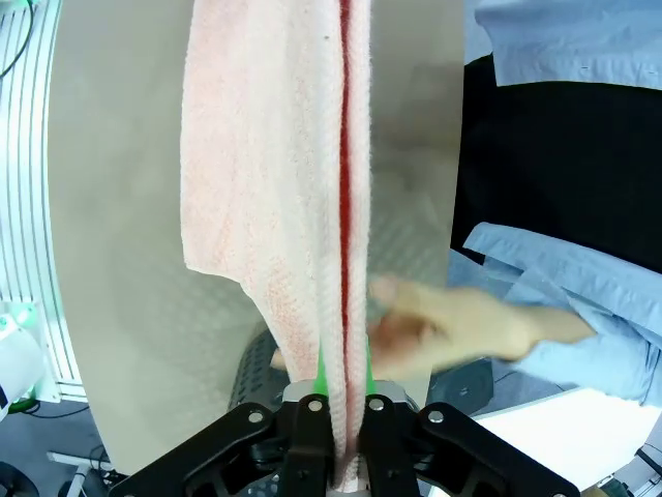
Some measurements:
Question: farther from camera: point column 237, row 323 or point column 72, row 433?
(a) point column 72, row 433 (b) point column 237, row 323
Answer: a

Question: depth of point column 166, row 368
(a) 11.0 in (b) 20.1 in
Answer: b

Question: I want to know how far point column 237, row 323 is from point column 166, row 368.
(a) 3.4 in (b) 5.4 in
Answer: b

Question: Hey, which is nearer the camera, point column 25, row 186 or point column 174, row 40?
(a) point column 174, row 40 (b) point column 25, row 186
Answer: a

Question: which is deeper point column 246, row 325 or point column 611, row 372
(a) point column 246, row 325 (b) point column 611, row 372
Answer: a

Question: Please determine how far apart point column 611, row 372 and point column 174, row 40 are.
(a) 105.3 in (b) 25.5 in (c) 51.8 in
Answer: b

